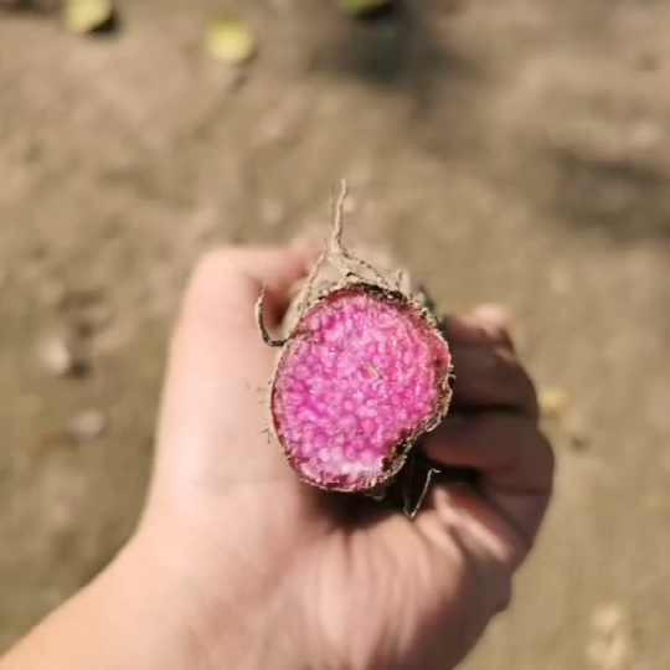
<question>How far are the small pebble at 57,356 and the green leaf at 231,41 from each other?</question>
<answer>The direct distance between the small pebble at 57,356 and the green leaf at 231,41 works out to 17.5 cm.</answer>
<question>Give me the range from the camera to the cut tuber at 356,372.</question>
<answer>In camera coordinates, the cut tuber at 356,372 has a depth of 43.9 cm.</answer>
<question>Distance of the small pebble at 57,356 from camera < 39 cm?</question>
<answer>Nope.</answer>
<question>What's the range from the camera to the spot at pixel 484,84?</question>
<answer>Seen from the camera, the spot at pixel 484,84 lies at a depth of 73.5 cm.</answer>
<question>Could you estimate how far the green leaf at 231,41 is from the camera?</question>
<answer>In camera coordinates, the green leaf at 231,41 has a depth of 73.3 cm.</answer>
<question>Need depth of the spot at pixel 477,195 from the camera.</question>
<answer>The camera is separated from the spot at pixel 477,195 by 71.9 cm.</answer>
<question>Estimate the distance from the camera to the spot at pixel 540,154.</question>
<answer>In camera coordinates, the spot at pixel 540,154 has a depth of 72.4 cm.</answer>
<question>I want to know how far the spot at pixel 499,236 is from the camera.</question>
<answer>The photo places the spot at pixel 499,236 at a depth of 71.3 cm.</answer>
